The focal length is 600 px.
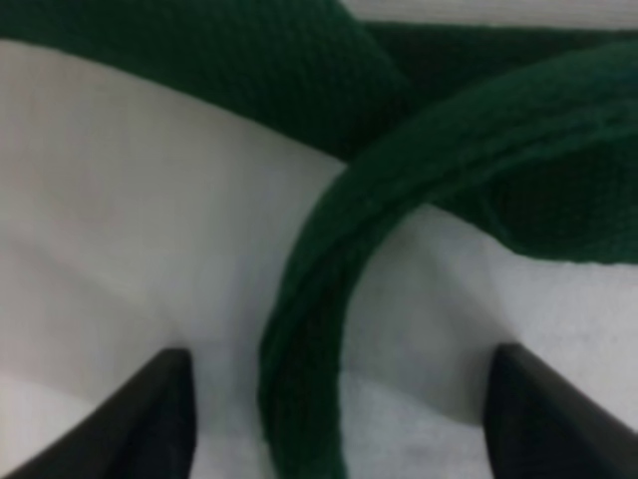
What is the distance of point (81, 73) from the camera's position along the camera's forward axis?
11.9cm

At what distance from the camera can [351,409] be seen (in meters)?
0.130

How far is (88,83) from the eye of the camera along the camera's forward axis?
0.392 feet

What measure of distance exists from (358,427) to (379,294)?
0.100 ft

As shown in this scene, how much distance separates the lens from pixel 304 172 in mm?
121

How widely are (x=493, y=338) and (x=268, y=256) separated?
0.049m

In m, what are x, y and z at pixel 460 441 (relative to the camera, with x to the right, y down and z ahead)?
(0.030, 0.044, 0.131)

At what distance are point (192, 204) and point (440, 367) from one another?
0.202ft

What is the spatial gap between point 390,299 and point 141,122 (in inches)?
2.41

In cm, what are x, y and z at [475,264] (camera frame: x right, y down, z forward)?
(3.1, 0.6, 12.1)

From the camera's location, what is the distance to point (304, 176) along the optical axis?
0.399ft

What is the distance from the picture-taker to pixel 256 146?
120 mm

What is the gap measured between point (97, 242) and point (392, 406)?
7.1 cm

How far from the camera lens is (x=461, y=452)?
0.430ft

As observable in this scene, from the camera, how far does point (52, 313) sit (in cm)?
13.2

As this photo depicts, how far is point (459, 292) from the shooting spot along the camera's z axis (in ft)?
0.404

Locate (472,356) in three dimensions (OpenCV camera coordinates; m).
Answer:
(0.032, 0.025, 0.126)

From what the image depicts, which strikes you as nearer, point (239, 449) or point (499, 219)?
point (499, 219)
